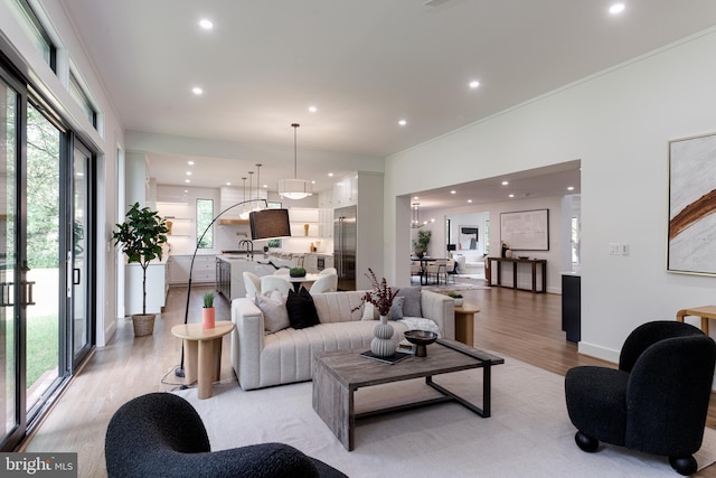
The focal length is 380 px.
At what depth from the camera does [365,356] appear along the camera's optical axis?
288 centimetres

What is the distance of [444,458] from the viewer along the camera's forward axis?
2.30m

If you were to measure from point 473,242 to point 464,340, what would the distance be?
13123 mm

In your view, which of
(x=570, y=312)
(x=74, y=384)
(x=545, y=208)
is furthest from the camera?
(x=545, y=208)

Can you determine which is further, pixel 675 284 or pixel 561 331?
pixel 561 331

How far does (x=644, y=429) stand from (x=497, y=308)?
530 centimetres

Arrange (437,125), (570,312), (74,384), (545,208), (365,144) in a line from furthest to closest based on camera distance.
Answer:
(545,208)
(365,144)
(437,125)
(570,312)
(74,384)

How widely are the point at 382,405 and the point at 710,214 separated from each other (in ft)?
10.8

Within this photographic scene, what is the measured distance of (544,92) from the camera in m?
4.65

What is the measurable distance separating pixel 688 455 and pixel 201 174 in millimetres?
9236

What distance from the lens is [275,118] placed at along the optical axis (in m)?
5.59

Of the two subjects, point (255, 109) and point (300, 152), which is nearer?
point (255, 109)

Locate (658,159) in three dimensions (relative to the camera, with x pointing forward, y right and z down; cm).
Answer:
(368, 294, -78)

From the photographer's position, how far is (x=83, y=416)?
2.80m

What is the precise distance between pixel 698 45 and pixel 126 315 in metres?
8.00

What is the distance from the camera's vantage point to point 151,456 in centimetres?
88

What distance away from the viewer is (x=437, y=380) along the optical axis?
3.60 metres

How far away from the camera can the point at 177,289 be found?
10000 mm

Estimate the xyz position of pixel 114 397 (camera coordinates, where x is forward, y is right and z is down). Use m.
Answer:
(3.13, -2.03, 1.32)

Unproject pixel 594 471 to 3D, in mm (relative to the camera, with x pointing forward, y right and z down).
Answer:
(2182, 1373, 1351)

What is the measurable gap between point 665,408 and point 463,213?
11.7 m

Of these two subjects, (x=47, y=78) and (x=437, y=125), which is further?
(x=437, y=125)

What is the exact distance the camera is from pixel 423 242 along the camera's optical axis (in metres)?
15.3
